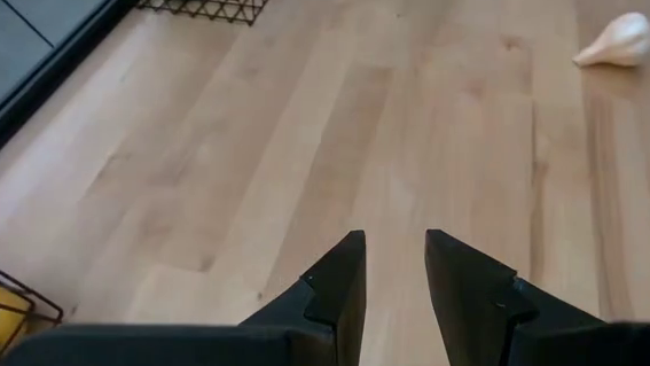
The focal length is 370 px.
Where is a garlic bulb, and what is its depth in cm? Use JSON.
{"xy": [620, 47], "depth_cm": 35.6}
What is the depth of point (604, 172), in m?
0.314
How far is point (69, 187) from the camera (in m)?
0.328
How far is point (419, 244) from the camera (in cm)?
28.7
